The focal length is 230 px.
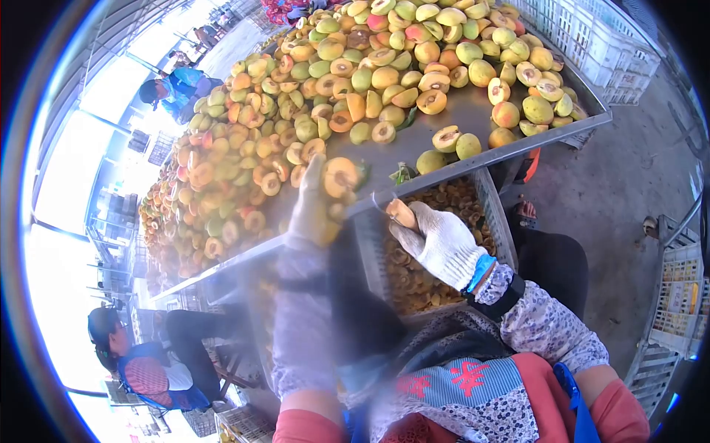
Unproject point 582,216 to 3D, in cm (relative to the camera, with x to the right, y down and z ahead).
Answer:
(65.6, -2.9, 48.9)

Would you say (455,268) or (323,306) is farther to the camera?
(323,306)

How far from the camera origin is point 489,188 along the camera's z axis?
47.6 centimetres

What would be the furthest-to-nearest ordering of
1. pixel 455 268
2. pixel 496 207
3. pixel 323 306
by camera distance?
pixel 496 207
pixel 323 306
pixel 455 268

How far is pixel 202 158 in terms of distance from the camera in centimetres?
48.6

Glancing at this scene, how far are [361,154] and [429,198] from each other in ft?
0.92

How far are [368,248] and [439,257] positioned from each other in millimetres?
305

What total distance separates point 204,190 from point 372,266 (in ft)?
1.75

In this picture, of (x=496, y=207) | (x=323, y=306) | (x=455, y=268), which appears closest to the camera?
(x=455, y=268)

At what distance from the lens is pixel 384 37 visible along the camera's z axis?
405 mm

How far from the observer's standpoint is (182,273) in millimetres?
584

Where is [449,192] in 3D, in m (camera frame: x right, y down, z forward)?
(0.234, -0.105, 0.671)

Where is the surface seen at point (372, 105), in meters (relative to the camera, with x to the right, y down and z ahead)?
(-0.002, -0.255, 0.432)

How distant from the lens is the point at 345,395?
1.032ft

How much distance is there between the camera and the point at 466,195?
2.198ft

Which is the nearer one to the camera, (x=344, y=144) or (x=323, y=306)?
(x=323, y=306)

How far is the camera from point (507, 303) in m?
0.23

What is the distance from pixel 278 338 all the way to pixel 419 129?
0.46 meters

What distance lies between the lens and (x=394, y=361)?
351 mm

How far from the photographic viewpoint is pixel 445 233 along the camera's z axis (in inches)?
10.31

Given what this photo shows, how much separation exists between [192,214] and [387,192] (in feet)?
2.01

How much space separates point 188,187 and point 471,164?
2.563 feet
